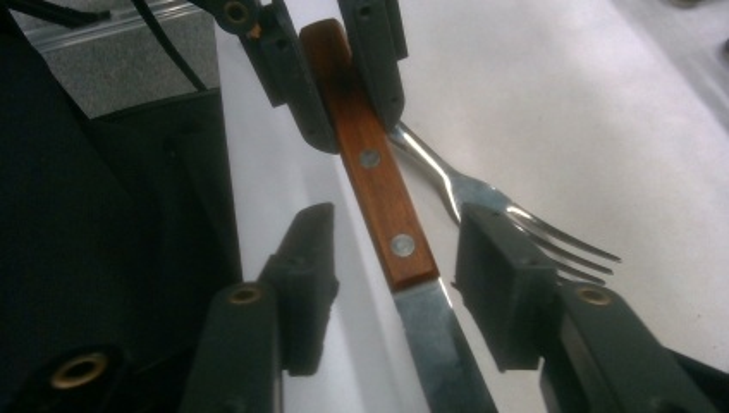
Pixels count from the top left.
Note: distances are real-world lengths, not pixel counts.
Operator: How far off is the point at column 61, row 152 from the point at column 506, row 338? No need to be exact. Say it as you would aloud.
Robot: twenty-one centimetres
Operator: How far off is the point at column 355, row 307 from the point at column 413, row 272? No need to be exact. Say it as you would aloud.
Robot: six centimetres
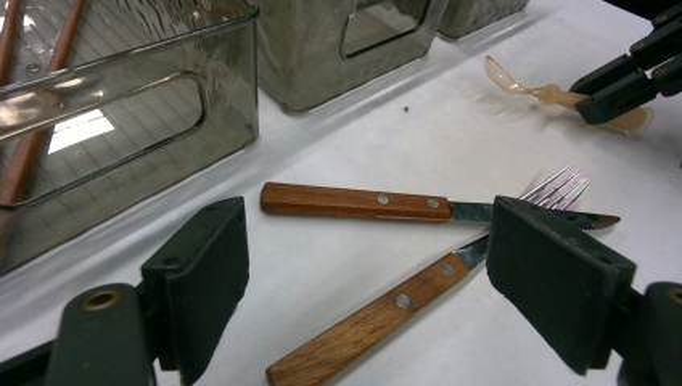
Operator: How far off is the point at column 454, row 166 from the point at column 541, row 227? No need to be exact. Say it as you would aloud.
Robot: fifteen centimetres
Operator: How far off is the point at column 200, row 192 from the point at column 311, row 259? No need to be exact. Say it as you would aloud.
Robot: seven centimetres
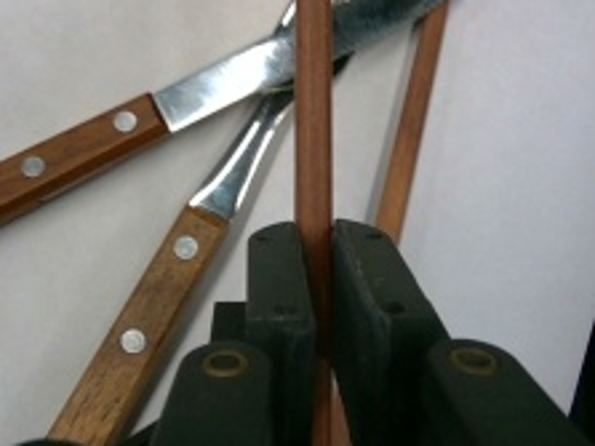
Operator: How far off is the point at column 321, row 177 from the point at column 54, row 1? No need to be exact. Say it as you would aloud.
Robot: twelve centimetres
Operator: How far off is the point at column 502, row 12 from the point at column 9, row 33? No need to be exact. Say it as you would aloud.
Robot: fifteen centimetres
